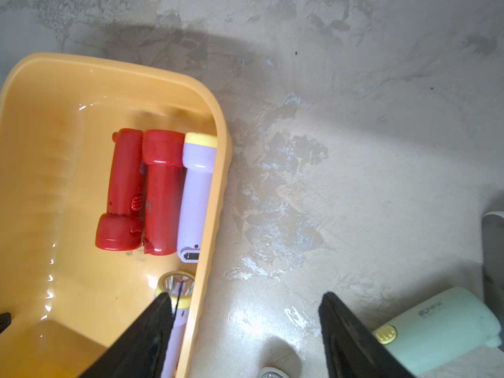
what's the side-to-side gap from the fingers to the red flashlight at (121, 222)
136 millimetres to the left

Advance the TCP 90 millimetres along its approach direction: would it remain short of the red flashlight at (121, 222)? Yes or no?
yes

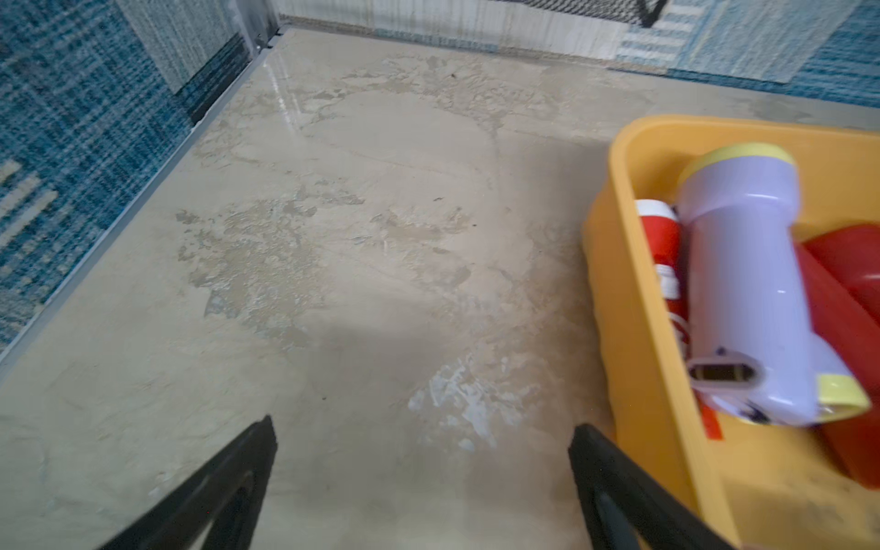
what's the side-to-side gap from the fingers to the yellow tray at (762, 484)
162 millimetres to the right

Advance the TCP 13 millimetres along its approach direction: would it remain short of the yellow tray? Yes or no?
yes

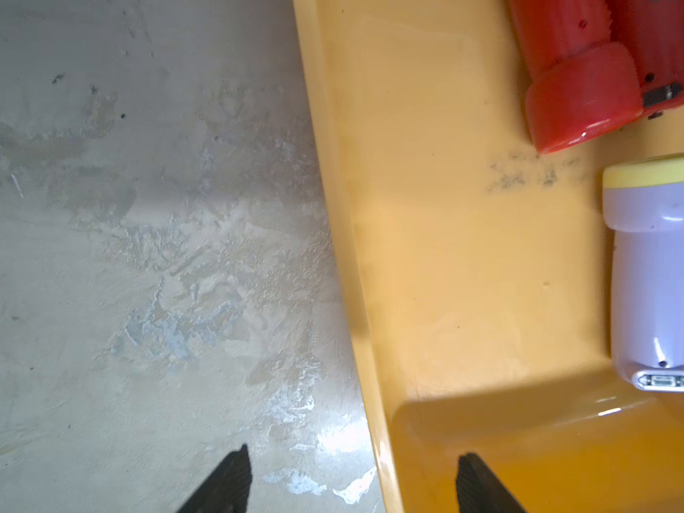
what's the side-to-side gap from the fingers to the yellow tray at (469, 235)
66 millimetres to the right

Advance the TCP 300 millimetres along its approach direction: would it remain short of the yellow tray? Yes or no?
no

